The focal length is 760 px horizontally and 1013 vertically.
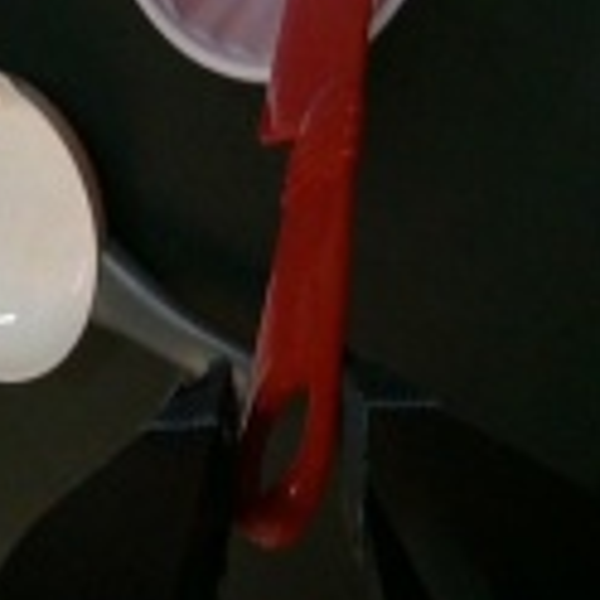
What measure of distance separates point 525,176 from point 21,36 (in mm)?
232

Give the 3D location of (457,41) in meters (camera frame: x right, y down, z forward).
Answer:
(0.064, -0.079, 0.315)

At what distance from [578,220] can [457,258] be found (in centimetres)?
5.0

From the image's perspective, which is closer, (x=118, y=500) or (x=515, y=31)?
(x=118, y=500)

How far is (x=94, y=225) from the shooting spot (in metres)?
0.346

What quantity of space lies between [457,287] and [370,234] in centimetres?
4.2

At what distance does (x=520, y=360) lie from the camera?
0.346m

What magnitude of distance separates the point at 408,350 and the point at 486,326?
36mm

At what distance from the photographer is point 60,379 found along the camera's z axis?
1.325ft

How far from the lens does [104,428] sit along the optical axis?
40.6 centimetres

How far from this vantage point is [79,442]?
41.2 centimetres

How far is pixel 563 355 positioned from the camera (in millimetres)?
342

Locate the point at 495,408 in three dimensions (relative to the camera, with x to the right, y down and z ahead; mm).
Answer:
(89, 37, 355)

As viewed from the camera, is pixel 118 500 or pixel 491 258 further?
pixel 491 258

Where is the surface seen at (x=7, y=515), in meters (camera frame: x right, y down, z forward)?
(-0.174, 0.096, 0.440)

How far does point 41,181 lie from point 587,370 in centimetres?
26.1

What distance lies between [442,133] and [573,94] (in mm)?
52

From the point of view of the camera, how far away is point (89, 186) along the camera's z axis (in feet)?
1.131

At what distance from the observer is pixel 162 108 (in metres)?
0.347

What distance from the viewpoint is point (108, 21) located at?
340 mm

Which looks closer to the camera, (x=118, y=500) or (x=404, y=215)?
(x=118, y=500)
